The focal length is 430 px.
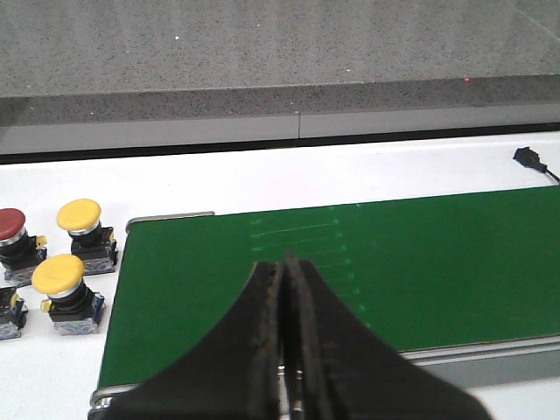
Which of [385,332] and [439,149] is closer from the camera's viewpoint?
[385,332]

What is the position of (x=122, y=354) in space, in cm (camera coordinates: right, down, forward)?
(-10.9, 11.4, 29.9)

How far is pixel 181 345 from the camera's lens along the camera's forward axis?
305mm

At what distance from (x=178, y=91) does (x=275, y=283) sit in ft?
1.48

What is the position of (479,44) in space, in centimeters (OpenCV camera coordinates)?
(28.0, -20.7, 61.2)

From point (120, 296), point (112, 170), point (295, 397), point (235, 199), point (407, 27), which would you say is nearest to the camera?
point (295, 397)

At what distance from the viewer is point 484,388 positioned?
34.8cm

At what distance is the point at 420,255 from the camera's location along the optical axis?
14.22 inches

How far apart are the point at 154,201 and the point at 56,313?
0.588 feet

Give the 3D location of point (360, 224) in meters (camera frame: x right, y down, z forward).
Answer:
(0.072, 0.031, 0.388)

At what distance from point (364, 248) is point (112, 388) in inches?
8.51

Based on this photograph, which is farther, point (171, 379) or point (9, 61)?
point (9, 61)

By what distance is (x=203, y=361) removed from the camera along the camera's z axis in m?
0.07

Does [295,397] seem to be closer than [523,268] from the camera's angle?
Yes

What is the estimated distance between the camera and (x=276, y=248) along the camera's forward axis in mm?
370

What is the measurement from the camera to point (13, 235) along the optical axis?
383 mm

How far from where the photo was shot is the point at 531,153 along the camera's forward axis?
0.56 meters

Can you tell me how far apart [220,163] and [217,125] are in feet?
0.16

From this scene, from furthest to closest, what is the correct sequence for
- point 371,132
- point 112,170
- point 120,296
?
point 371,132, point 112,170, point 120,296

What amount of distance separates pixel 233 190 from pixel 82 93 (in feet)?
0.69

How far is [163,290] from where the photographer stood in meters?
0.34

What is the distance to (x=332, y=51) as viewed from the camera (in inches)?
23.46

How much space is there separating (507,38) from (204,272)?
55.5 cm
